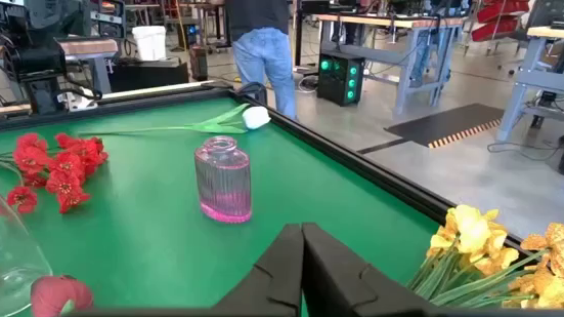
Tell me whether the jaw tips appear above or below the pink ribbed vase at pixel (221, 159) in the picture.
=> below
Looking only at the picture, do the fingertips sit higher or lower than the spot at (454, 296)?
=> higher
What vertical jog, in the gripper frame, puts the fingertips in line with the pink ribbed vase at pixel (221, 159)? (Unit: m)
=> down by 0.037 metres
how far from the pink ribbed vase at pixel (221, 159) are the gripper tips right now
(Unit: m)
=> 0.238 metres
